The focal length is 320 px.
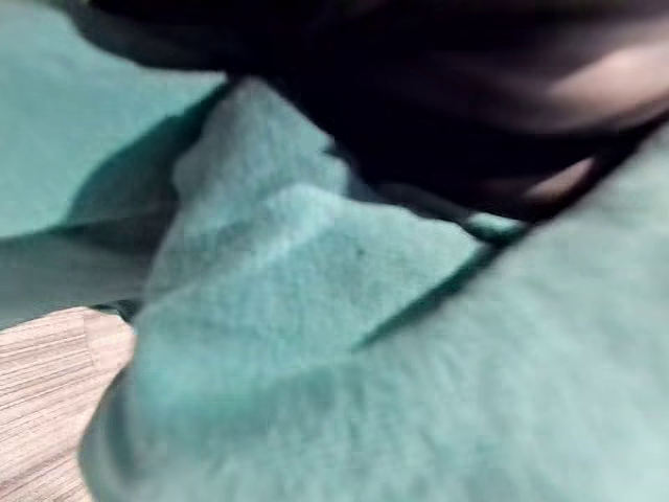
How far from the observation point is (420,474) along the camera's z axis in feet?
0.14

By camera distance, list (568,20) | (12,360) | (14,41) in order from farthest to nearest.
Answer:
(12,360), (14,41), (568,20)

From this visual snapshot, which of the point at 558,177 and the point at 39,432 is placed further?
the point at 39,432

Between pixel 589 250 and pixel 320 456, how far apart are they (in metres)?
0.06

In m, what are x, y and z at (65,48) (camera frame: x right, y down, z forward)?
(-0.056, -0.043, 0.063)

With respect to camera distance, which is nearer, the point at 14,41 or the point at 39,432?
the point at 14,41

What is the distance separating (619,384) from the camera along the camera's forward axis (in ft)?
0.15

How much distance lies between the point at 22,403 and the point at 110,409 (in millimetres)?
648

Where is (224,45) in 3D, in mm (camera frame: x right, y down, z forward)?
(-19, -35, 52)

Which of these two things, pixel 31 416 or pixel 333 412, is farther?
pixel 31 416

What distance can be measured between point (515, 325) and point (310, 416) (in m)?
0.04

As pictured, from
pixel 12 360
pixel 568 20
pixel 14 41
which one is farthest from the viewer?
pixel 12 360

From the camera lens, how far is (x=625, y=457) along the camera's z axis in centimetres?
4.2

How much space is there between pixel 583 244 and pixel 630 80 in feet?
0.09

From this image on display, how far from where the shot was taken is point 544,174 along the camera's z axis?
0.198 feet

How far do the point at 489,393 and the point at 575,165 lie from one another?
0.05m

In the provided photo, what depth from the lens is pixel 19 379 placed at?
0.48 meters

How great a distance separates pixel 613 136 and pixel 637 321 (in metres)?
0.03

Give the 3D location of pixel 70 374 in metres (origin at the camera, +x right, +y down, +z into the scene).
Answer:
(-0.466, 0.195, 0.540)

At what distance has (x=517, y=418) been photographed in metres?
0.04

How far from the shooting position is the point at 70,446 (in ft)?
1.70

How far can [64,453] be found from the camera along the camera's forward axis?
0.51 m

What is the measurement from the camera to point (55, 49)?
0.206 feet
